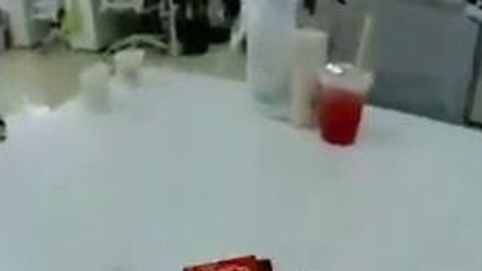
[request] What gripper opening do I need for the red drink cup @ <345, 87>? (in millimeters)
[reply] That'd be about 75 mm.
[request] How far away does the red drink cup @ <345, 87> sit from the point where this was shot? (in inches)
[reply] Approximately 22.8 in.
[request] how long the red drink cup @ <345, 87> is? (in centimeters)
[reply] Estimated 13.3 cm.
